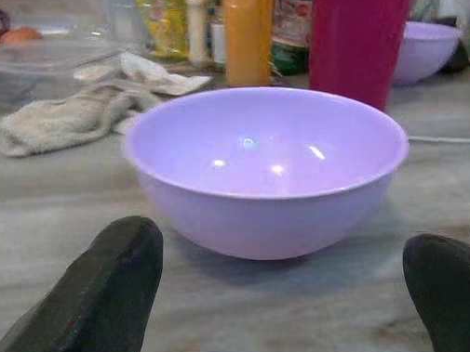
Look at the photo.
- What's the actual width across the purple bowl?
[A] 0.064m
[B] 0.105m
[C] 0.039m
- B
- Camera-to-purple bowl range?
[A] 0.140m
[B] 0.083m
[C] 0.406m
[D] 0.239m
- D
